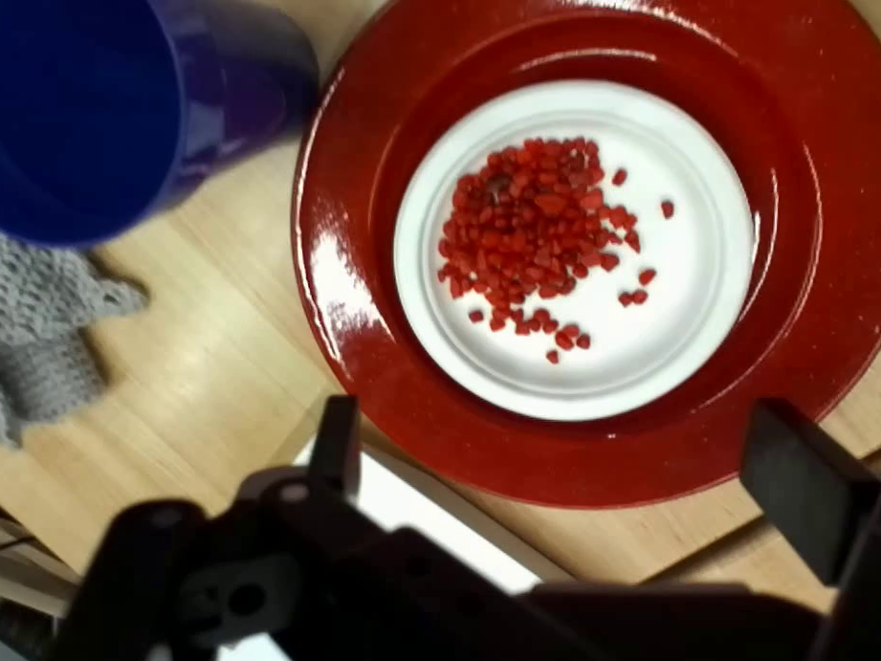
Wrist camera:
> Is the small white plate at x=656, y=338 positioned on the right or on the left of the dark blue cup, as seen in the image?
right
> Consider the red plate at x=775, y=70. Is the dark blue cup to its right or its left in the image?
left
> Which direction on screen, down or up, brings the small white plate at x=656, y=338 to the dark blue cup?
up
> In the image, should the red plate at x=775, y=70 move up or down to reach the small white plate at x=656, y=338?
down
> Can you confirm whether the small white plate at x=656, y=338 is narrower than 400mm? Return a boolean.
true
